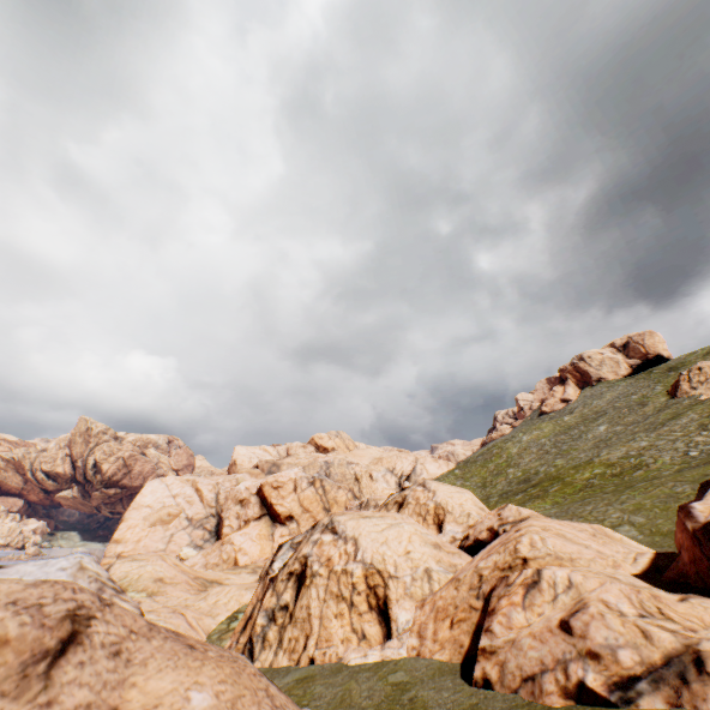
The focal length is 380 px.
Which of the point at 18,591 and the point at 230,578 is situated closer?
the point at 18,591

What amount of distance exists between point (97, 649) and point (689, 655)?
37.3 ft

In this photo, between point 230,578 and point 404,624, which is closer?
point 404,624

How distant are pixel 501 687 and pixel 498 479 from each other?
216ft

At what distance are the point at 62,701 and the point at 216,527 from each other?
251 feet

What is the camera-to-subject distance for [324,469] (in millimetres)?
74885

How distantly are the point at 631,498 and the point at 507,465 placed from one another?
48.2m

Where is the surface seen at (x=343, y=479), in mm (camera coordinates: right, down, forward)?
(-2084, 24435, 74354)

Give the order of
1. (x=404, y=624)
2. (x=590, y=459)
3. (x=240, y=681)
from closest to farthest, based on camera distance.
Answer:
1. (x=240, y=681)
2. (x=404, y=624)
3. (x=590, y=459)

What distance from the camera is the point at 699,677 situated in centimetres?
654

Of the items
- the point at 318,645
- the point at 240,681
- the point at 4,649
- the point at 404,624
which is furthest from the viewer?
the point at 318,645

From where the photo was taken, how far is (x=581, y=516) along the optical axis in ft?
87.1

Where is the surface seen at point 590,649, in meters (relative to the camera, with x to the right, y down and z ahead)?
(4.99, 6.27, 8.00)

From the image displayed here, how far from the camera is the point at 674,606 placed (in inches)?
347

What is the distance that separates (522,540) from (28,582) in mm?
14233

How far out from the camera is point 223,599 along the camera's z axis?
82.2 ft

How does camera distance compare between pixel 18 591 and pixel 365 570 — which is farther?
pixel 365 570

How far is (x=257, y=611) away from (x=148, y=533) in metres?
64.3

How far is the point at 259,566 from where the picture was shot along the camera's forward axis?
42.1 m

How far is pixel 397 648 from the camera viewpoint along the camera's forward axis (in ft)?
45.9

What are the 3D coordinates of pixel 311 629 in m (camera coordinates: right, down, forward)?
(-1.89, 12.09, 16.89)

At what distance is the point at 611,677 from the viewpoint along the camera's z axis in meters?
7.41

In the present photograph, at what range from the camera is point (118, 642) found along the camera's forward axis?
8.36m
